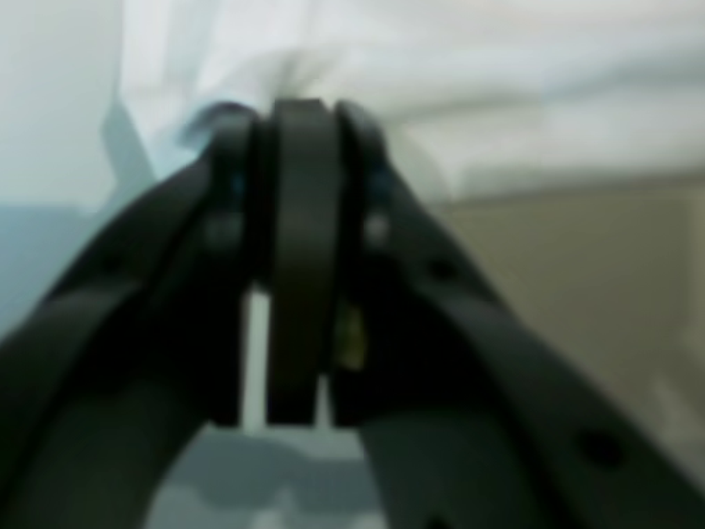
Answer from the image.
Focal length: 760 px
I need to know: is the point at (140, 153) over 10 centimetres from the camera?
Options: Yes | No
Yes
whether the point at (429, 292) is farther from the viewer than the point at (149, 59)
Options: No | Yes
No
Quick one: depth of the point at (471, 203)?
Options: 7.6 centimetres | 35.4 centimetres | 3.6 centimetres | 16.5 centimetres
16.5 centimetres
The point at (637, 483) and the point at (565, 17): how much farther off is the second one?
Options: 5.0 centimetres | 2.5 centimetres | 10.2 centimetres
10.2 centimetres
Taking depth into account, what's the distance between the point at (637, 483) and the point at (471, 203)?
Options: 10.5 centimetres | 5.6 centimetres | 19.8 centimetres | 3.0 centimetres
10.5 centimetres
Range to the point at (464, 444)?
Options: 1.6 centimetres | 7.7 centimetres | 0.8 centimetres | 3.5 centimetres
7.7 centimetres
